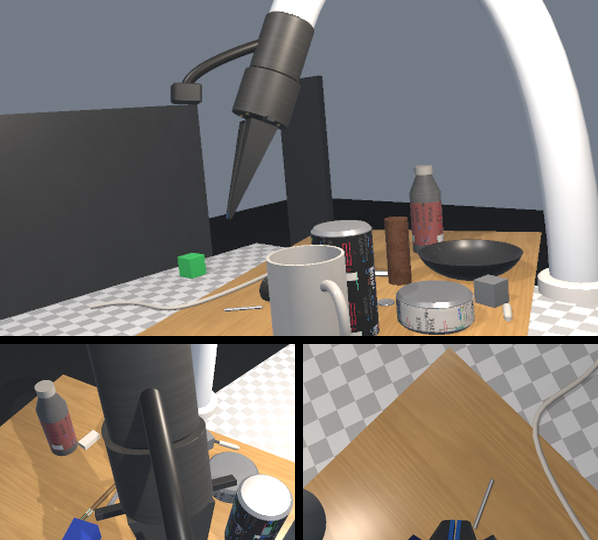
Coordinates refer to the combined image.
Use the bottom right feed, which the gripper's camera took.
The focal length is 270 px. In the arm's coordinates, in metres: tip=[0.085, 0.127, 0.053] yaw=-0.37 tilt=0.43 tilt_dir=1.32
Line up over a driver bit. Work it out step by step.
Driver bit: at (483, 504)
Going straight down, the gripper lands at: (472, 492)
Error right in the picture ≈ 0.011 m
Error up in the picture ≈ -0.010 m
Picture right, in the arm's axes = (cos(yaw), sin(yaw)) = (cos(-0.37), sin(-0.37)) = (0.932, -0.362)
Picture up, in the arm's axes = (-sin(yaw), cos(yaw)) = (0.362, 0.932)
Move = error right × picture right + error up × picture up = 0.011 × (0.932, -0.362) + (-0.010) × (0.362, 0.932) = (0.007, -0.013) m
Goal = tip + move = (0.085, 0.127) + (0.007, -0.013) = (0.092, 0.114) m
Distance to move = √(0.007² + (-0.013)²) = 0.015 m
Already lined up (within 0.02 m)? 0.015 < 0.02, so yes
